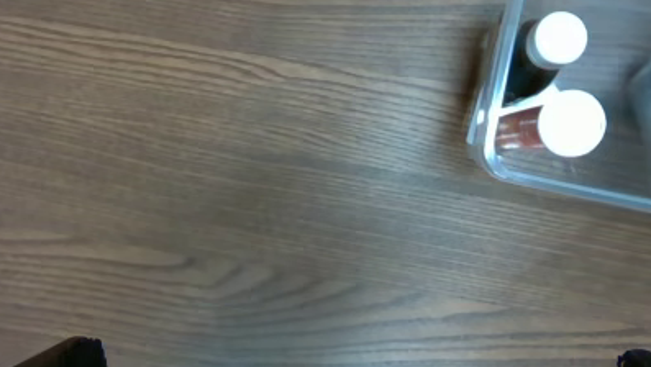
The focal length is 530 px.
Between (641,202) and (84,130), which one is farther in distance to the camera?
(84,130)

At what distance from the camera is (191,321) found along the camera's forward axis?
0.423m

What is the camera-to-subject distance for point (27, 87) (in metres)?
0.422

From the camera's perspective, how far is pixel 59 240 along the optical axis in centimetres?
42.5

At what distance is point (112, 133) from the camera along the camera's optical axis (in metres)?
0.420

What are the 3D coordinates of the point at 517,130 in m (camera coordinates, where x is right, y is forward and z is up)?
(0.123, 0.334, 0.034)

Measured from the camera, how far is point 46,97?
16.59 inches

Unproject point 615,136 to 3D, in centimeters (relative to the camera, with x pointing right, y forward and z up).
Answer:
(22.8, 40.3, 3.7)

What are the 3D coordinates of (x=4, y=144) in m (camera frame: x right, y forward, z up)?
(-0.248, 0.424, 0.030)

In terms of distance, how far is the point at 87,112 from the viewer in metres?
0.420

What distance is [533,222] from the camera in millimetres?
409

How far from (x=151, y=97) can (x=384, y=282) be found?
0.755 ft

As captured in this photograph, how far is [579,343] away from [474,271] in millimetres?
103

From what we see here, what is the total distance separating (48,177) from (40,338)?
12.6 centimetres

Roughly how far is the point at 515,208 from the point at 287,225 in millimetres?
178

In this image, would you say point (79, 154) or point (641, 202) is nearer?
point (641, 202)

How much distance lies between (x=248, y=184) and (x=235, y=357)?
13.7cm

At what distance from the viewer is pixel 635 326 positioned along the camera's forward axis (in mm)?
408

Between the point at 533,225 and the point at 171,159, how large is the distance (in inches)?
11.29

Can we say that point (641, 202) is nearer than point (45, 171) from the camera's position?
Yes

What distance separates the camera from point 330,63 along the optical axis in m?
0.411
